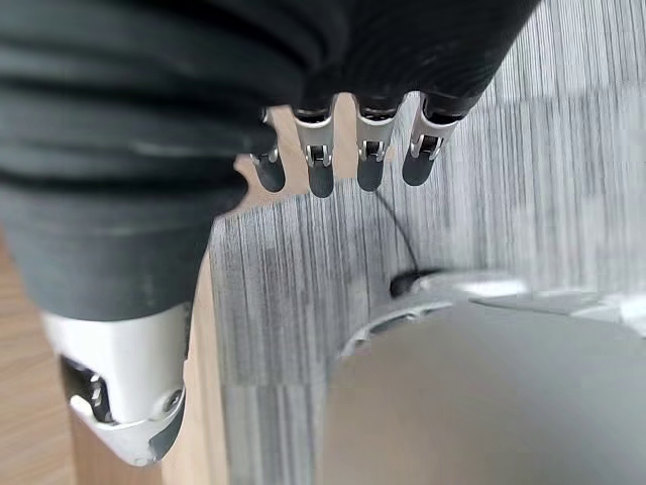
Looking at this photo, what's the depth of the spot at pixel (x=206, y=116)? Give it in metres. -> 0.053 metres.
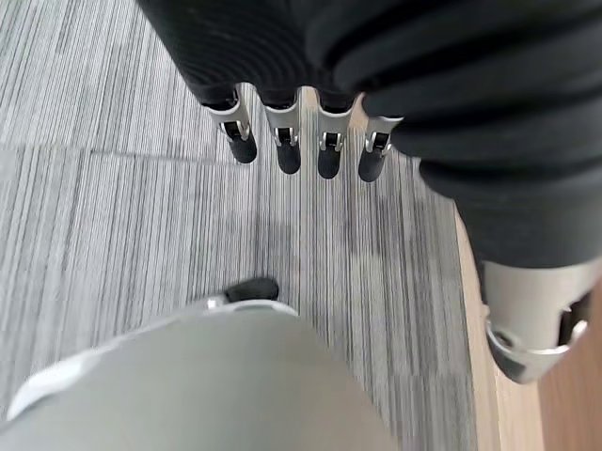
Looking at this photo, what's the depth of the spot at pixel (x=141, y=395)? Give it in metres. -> 0.154 metres.
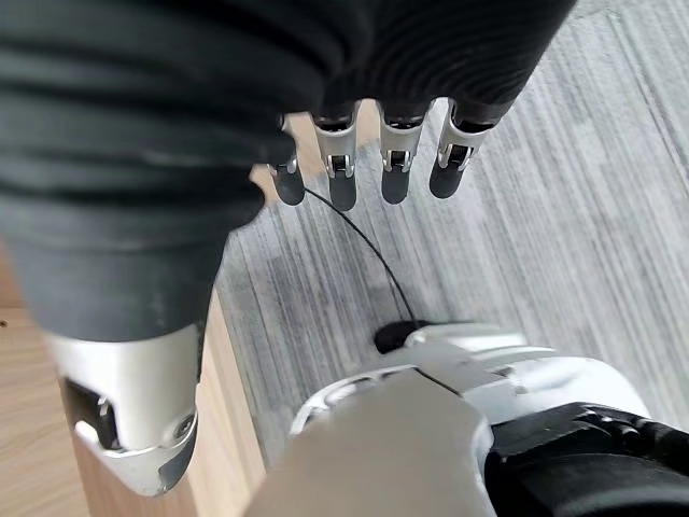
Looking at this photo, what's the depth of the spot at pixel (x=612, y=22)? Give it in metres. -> 0.550 metres.
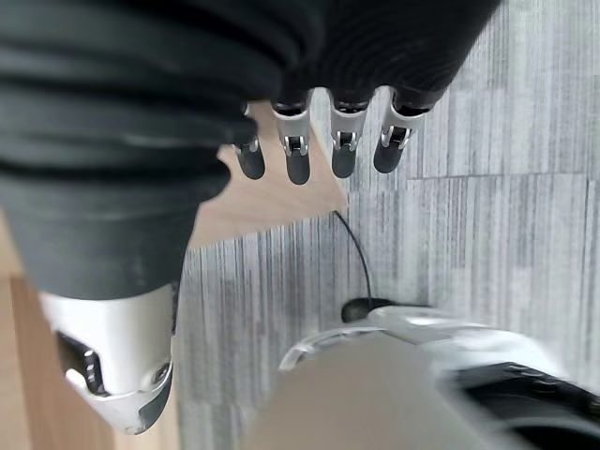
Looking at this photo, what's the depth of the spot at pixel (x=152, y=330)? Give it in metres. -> 0.073 metres.
